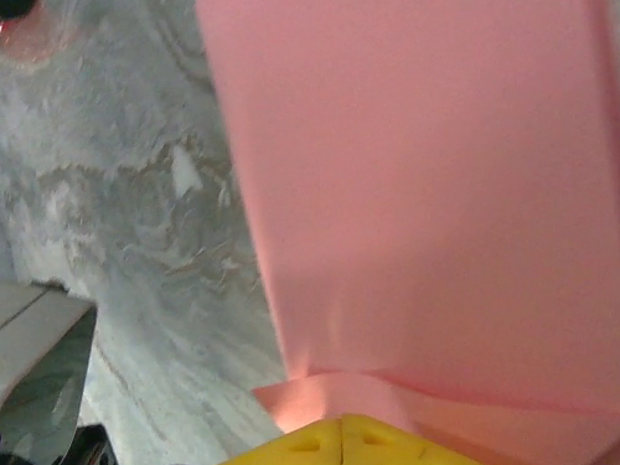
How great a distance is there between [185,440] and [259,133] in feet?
0.565

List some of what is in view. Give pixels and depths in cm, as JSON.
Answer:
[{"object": "sheet", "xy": [434, 208], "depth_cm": 9.0}]

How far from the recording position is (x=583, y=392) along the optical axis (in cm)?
7.3

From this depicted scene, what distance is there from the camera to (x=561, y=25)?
0.217ft

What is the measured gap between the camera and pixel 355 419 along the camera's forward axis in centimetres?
8.6

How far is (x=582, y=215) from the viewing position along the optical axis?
6.9cm

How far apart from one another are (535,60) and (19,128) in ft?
1.323

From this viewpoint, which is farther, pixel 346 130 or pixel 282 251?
pixel 282 251

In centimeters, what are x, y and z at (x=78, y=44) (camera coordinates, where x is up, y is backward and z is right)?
(8.5, -22.8, -10.4)

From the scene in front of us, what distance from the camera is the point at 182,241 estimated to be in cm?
18.3

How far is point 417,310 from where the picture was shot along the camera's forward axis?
0.320 feet

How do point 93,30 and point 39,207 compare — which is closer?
point 93,30

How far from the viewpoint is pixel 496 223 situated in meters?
0.080

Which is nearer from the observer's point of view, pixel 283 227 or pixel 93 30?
pixel 283 227

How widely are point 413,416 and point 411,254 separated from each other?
1.40 inches

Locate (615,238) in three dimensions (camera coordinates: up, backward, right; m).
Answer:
(-0.001, -0.065, 0.043)

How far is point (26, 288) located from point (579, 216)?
0.344ft

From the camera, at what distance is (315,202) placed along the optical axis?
0.383 feet
